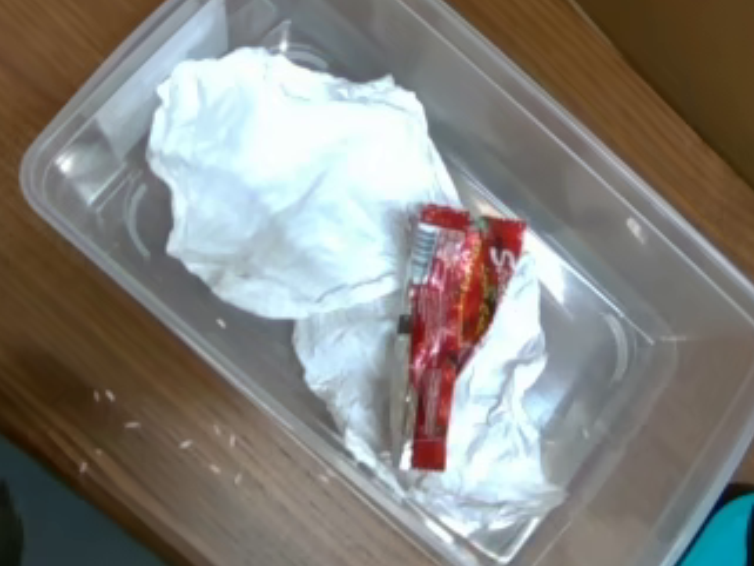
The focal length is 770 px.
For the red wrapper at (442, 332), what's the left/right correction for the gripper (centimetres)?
Right by 2.8 cm
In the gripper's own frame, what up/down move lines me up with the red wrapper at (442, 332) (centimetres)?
Down by 13.7 cm
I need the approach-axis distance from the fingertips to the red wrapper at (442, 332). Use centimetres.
26.0 cm
